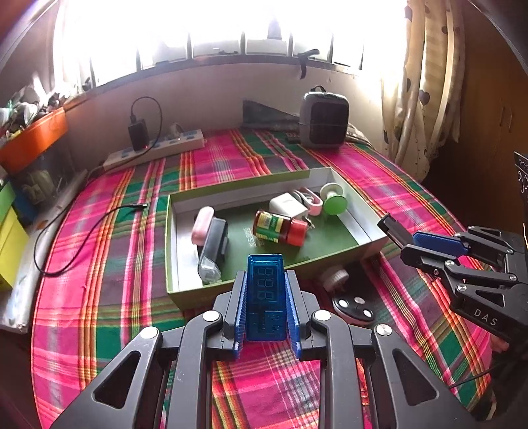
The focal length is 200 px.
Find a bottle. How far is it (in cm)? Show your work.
Position in the image: (277, 228)
Opposite edges: (253, 222), (305, 235)
Size in the image = sqrt((305 - 253)^2 + (235 - 222)^2) = 54 px
Physical size: about 5.7 cm
Distance from the camera = focal length * physical size / size in the image = 200 * 5.7 / 54 = 21.1 cm
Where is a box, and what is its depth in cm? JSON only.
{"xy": [347, 237], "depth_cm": 24.2}
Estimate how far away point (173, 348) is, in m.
0.062
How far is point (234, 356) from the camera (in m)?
0.064
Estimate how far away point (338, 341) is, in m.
0.062
